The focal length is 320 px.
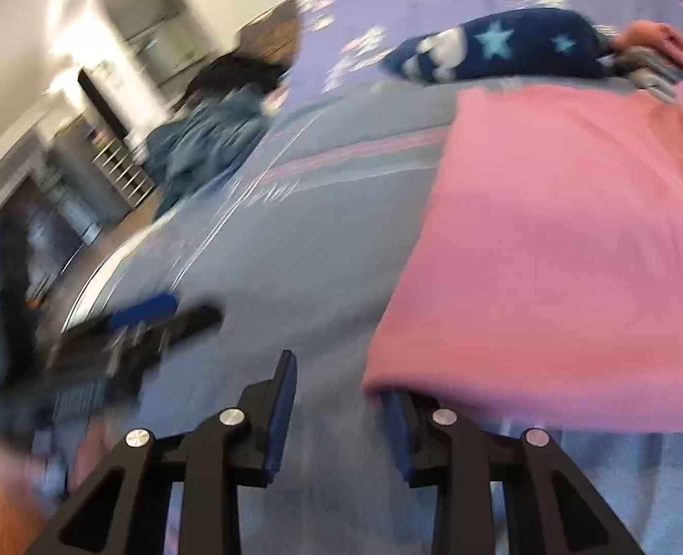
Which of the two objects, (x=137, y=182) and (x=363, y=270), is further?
(x=137, y=182)

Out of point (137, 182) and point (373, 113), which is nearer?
point (373, 113)

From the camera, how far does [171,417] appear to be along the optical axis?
0.541ft

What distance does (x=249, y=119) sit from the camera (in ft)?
2.903

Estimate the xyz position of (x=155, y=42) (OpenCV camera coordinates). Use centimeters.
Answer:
(-216.9, -278.4, 243.7)

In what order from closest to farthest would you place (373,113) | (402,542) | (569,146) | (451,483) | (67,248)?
1. (451,483)
2. (402,542)
3. (569,146)
4. (373,113)
5. (67,248)

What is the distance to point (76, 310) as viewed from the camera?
0.726 metres

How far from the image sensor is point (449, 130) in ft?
0.810

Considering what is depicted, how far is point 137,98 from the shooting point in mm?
2225

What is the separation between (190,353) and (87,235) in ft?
16.674

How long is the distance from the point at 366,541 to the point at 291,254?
7.15 inches

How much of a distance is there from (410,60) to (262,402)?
49.5 centimetres

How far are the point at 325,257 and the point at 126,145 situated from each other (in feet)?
13.741

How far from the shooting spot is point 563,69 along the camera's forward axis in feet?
0.759

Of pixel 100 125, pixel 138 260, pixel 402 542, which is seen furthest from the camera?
pixel 100 125

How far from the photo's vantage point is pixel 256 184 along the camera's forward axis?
0.358 metres

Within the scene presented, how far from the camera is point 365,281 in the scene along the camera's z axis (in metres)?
0.172

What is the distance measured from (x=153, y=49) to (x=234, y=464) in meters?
4.227

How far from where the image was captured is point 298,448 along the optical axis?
122 mm

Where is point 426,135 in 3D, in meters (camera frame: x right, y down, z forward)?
(0.076, -0.127, 0.254)

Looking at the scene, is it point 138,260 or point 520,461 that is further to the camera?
point 138,260

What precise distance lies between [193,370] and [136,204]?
445.0 cm

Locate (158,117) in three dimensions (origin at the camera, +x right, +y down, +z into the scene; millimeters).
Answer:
(-1747, -1537, 2365)
